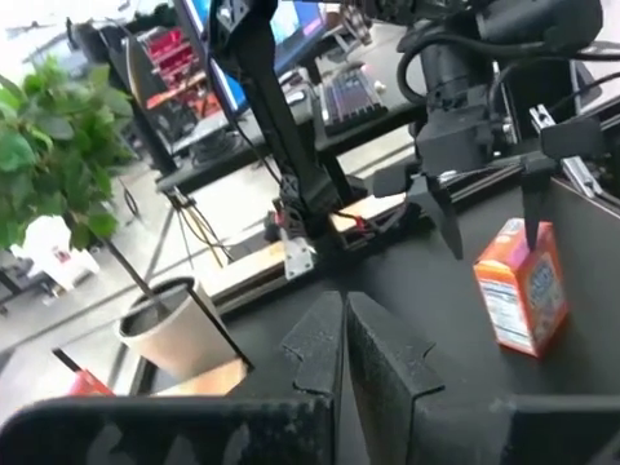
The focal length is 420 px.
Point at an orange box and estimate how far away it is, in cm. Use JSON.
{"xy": [518, 275], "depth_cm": 36.6}
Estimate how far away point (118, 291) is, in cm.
324.6
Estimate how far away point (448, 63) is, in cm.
34.9
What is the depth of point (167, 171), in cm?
113.3
